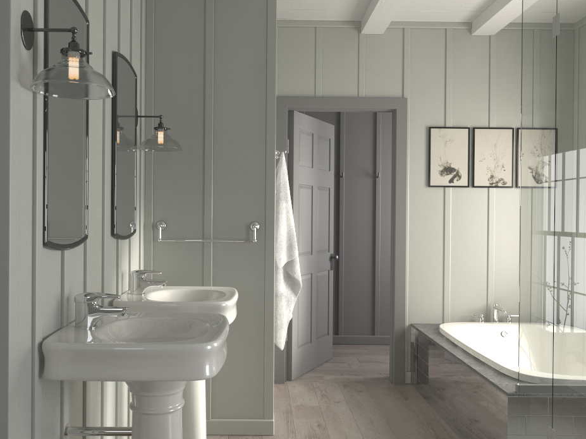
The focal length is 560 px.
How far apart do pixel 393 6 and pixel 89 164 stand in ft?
8.18

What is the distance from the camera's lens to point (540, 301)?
248cm

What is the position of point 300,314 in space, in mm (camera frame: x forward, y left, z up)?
(4471, -58, -757)

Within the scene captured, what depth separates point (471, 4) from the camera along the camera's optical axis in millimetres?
3988

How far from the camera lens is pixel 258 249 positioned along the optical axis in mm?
3259

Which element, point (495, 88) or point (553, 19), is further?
point (495, 88)

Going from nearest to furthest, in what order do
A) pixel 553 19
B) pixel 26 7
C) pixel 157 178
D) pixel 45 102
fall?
1. pixel 26 7
2. pixel 45 102
3. pixel 553 19
4. pixel 157 178

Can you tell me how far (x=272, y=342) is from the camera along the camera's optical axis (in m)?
3.26

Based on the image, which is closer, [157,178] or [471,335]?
[157,178]

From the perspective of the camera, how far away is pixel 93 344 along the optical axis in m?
1.62

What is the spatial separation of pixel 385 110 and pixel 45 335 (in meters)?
3.25

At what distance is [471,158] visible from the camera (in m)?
4.37

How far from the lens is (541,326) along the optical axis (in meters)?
2.47

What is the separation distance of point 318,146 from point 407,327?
1642mm

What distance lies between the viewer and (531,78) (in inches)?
102

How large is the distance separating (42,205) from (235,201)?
5.40 feet

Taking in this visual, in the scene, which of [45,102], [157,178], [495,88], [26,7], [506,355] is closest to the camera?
[26,7]

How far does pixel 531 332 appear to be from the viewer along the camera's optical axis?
2.55m

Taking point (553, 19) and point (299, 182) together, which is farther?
point (299, 182)

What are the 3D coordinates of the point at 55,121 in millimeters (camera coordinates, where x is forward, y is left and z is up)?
(1744, 757, 312)

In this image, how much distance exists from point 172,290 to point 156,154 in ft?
2.74

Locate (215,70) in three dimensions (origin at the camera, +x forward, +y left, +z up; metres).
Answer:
(3.24, 0.45, 0.87)

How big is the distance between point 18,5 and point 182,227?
1.86 meters
